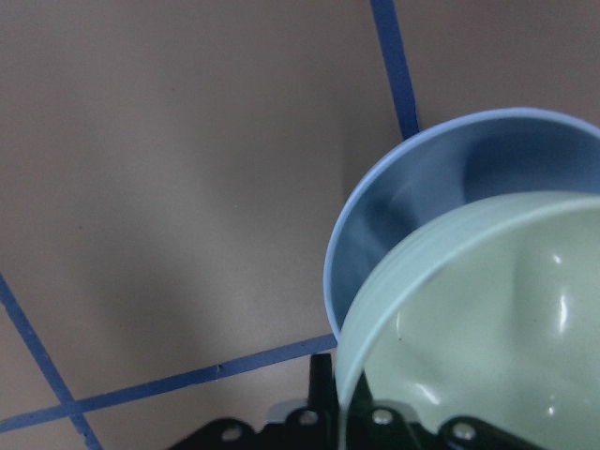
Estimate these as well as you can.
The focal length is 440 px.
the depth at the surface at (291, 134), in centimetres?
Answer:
22.0 cm
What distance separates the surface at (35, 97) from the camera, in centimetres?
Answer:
21.8 cm
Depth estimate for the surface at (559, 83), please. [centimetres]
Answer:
20.7 cm
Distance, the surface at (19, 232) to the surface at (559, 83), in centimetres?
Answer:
29.1 cm
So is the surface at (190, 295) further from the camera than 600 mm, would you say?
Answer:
no
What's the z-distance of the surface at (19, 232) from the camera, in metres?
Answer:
0.241 m
